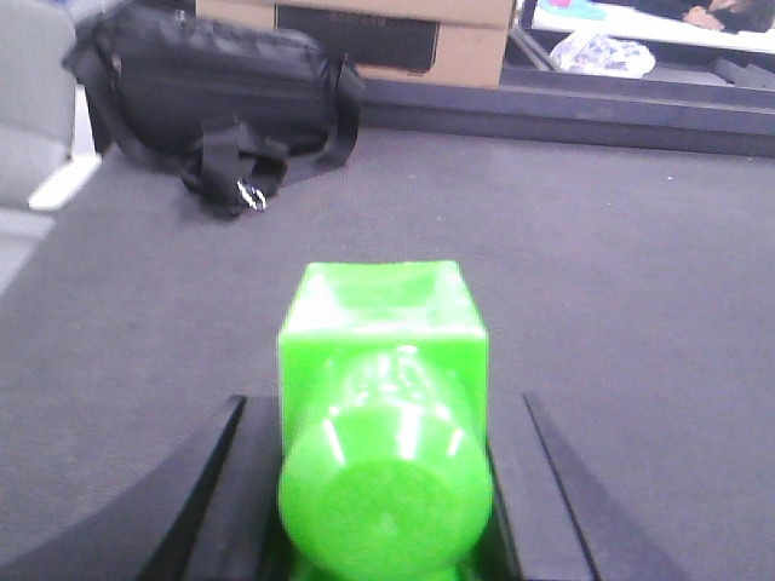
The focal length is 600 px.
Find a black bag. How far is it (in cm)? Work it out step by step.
Position in the image: (213, 102)
Edge pixels: (169, 168), (255, 30)
Apparent size = sqrt((255 - 169)^2 + (168 - 30)^2) = 163 px
Physical size ≈ 20.5 cm
Depth = focal length * physical size / apparent size = 600 * 20.5 / 163 = 75.5 cm
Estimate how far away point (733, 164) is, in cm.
95.7
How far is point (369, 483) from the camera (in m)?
0.075
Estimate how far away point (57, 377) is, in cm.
45.7
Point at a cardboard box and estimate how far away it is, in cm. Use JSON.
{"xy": [424, 41], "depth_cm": 88.4}
